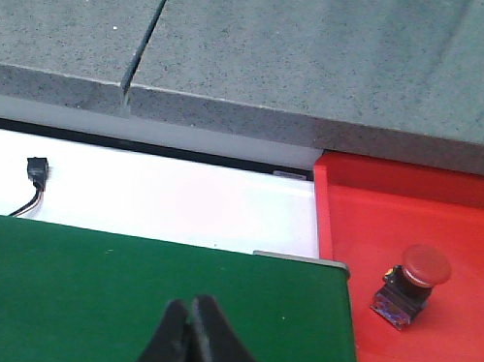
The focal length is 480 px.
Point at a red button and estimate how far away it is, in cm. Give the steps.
Pixel: (427, 269)
Opposite edges: (403, 266), (450, 266)
Size in pixels = 450 − 403 = 47 px
Physical size ≈ 3.7 cm
Distance from the camera = focal length × physical size / size in pixels = 480 × 3.7 / 47 = 37.8 cm
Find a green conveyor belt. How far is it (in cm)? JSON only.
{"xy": [17, 316], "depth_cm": 33.2}
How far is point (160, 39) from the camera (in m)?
0.551
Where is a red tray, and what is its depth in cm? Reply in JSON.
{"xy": [379, 207], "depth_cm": 53.1}
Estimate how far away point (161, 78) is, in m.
0.497
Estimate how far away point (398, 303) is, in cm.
41.2
